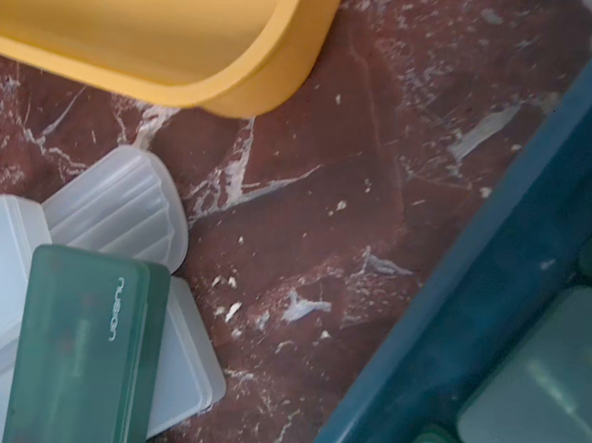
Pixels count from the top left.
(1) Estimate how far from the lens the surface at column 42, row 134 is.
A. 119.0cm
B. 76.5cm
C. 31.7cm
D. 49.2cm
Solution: C. 31.7cm
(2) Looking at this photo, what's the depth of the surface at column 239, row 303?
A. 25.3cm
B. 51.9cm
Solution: A. 25.3cm
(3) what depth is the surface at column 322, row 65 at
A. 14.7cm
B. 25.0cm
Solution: B. 25.0cm
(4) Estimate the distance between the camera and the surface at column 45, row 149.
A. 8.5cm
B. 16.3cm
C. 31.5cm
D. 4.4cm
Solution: C. 31.5cm
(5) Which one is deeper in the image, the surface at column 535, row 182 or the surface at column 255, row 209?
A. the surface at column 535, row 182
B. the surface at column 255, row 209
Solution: B. the surface at column 255, row 209
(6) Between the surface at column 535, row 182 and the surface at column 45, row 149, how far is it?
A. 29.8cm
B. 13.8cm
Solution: A. 29.8cm
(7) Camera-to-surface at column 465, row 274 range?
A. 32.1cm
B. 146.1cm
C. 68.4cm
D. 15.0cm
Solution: D. 15.0cm
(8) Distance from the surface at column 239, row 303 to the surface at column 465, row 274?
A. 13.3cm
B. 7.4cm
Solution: A. 13.3cm
